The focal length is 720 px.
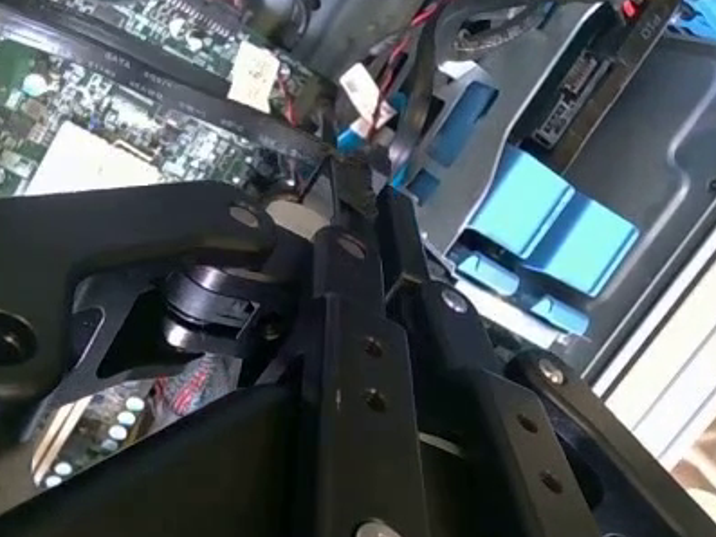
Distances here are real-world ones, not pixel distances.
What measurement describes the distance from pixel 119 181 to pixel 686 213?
21.7 centimetres

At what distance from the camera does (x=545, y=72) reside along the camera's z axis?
0.672 ft

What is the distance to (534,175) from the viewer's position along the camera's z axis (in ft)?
0.67

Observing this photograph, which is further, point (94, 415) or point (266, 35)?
point (94, 415)

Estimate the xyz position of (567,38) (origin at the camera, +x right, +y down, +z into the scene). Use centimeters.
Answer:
(5.9, -6.6, 20.2)

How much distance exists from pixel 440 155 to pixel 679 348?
1.030 feet

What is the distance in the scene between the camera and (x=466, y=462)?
0.09m

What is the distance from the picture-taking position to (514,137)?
213mm

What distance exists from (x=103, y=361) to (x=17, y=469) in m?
0.03

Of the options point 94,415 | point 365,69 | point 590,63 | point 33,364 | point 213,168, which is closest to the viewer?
point 33,364

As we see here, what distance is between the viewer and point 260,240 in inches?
4.27

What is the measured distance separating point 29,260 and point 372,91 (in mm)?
202

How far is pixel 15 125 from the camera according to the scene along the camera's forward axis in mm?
281

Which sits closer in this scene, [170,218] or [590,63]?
[170,218]

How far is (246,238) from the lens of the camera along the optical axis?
0.11 meters

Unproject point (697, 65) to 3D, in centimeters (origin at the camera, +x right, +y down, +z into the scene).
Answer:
(12.1, -7.3, 25.6)

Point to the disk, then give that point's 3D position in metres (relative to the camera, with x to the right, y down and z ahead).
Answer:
(606, 83), at (0.071, -0.053, 0.205)

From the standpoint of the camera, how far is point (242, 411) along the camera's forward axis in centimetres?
8.3
